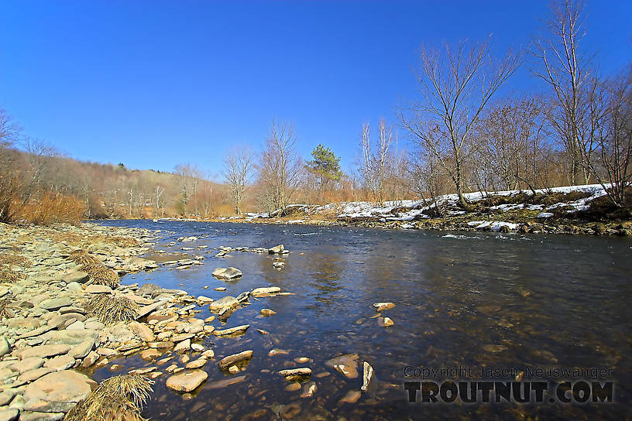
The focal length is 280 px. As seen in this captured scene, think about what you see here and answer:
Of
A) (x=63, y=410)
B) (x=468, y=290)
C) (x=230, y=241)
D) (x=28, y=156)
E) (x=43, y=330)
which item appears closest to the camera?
(x=63, y=410)

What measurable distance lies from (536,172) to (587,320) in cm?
2055

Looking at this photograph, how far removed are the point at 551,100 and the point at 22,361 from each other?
78.2 feet

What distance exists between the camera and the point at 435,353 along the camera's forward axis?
9.98 feet

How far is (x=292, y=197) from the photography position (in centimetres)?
4259

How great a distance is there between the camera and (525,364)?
2.78m

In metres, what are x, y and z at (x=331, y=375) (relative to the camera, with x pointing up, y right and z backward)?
(-1.57, 0.15, -2.65)

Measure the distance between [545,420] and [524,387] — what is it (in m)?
0.44

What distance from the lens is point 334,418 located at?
6.93 feet

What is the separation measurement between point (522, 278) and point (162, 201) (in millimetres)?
73224

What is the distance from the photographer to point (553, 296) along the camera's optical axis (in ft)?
15.5

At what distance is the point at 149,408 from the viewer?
7.29 ft

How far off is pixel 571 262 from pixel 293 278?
7.13 meters

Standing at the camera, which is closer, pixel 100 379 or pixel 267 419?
pixel 267 419

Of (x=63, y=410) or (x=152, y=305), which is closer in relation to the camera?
(x=63, y=410)

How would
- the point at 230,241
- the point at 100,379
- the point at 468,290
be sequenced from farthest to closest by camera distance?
the point at 230,241, the point at 468,290, the point at 100,379

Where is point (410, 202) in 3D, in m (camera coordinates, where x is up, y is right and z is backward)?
(0.83, 9.64, -28.59)

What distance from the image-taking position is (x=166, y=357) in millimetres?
2969

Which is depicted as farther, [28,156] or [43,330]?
[28,156]

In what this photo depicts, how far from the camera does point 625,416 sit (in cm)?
206

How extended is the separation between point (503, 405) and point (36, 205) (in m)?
20.1

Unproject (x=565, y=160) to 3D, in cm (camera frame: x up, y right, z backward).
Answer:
(374, 1863, -2089)

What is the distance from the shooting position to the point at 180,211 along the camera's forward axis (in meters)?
54.4
